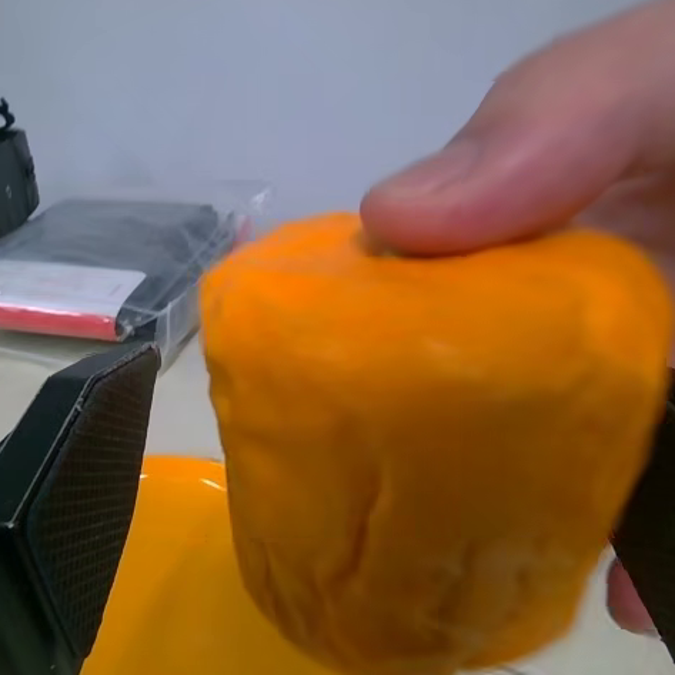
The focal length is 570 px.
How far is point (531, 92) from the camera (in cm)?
6.9
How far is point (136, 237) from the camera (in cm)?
54.3
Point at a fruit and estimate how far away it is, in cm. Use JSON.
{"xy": [435, 447], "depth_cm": 6.2}
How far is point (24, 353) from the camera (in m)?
0.447
